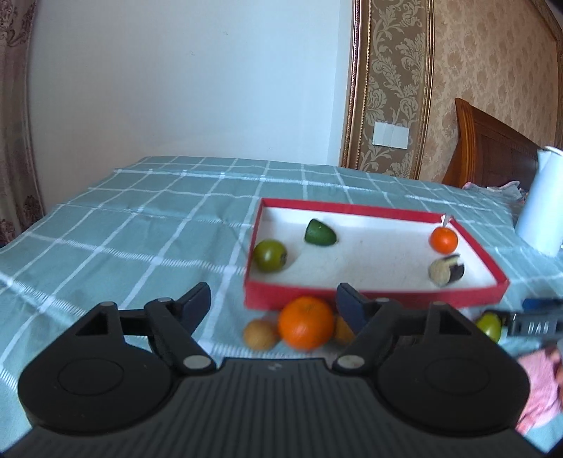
Scanning the photo from top to bottom, do you reach the round green fruit @ column 270, row 255 after the brownish fruit @ column 261, row 334?
Answer: no
In image coordinates where x increases rightward, what sign, negative or positive, does the horizontal displacement from the dark-skinned cut chunk to the brownish fruit @ column 261, row 334 have?
Answer: negative
Which image direction, left or right, takes a centred tool toward the dark-skinned cut chunk?
Answer: right
If the picture loses rows of pixels from its top, does the brownish fruit @ column 261, row 334 outlast the round green fruit @ column 270, row 255?
Answer: yes
